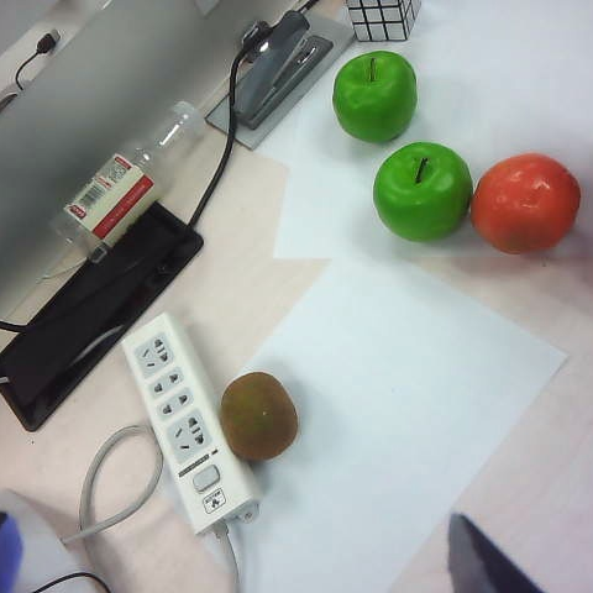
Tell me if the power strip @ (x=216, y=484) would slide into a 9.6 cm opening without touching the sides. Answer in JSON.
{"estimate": true}
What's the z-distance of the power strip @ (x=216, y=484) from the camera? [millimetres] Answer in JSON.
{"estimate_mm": 445}
